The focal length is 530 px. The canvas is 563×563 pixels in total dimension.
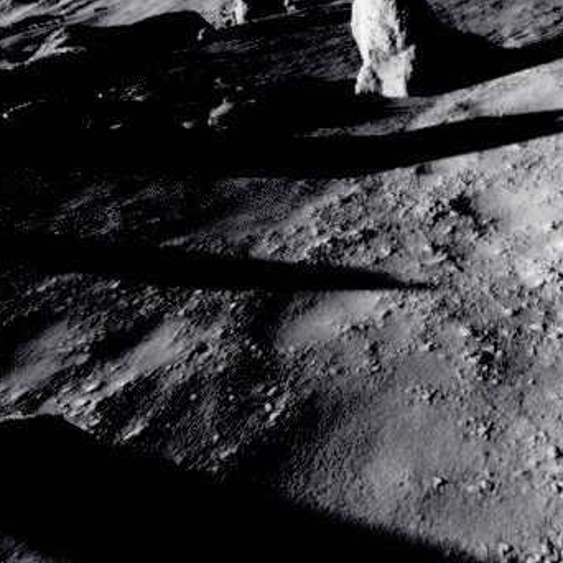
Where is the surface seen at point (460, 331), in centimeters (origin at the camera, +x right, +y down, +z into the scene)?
(115, 33, 332)

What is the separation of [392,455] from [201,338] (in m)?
1.81

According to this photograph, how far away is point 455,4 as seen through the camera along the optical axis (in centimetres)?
2298

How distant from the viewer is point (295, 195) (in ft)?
21.7

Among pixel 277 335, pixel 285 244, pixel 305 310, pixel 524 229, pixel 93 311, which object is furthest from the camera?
pixel 285 244

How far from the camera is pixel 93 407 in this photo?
3.39 m

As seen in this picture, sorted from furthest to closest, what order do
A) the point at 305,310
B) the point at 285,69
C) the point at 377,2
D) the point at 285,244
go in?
the point at 285,69 > the point at 377,2 > the point at 285,244 > the point at 305,310

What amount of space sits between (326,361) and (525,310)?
1.35 metres

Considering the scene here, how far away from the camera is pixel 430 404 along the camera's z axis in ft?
9.21

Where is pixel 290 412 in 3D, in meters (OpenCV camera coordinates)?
(0.06, 0.75, 2.97)

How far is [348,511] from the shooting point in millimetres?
2326

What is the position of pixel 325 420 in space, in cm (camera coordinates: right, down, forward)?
(25, 77, 286)

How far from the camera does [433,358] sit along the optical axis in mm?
3139

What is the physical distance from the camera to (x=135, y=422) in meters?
3.17

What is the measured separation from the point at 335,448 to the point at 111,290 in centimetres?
302

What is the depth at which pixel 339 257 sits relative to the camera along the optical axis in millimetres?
4694

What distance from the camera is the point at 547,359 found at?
292 centimetres

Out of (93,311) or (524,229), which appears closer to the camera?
(524,229)

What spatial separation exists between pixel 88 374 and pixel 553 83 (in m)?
7.48

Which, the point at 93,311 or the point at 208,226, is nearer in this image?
the point at 93,311

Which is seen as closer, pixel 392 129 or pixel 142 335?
pixel 142 335

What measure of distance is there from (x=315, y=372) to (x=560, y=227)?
2.40m

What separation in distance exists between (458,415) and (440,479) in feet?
1.42
